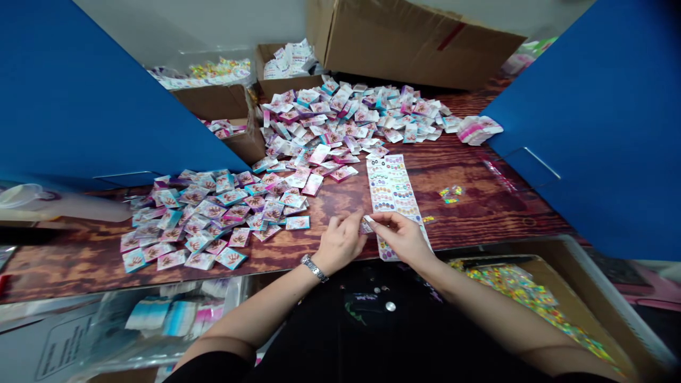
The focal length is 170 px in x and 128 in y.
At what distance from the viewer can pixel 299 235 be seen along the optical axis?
0.43m

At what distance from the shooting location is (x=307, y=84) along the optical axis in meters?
0.66

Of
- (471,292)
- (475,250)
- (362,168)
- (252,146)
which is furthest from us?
(475,250)

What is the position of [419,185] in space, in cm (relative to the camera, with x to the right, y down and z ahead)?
(25.7, -2.2, 50.5)

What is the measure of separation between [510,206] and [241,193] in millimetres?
752

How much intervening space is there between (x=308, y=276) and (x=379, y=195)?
0.30 metres

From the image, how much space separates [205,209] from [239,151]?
22.2 centimetres

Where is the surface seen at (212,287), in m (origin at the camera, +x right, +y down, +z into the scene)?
(-0.465, 0.485, 0.625)

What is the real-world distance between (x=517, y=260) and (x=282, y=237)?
697 mm

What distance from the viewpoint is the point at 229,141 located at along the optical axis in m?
0.42

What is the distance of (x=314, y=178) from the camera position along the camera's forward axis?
493 millimetres

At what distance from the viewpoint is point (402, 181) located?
0.48 metres

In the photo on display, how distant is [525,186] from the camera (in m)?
0.50

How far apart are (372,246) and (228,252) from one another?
35.3 cm

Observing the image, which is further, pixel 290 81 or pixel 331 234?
pixel 290 81

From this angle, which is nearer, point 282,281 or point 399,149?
point 282,281

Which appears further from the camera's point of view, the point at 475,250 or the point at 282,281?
the point at 475,250

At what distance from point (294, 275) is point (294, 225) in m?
0.17

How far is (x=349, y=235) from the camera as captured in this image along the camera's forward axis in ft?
0.90

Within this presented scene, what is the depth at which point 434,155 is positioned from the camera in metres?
0.56

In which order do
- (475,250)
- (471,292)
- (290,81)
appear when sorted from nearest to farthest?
(471,292)
(290,81)
(475,250)

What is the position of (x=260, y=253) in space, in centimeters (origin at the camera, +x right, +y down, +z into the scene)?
(-18.6, 20.5, 41.3)

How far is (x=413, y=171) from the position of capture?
535 millimetres
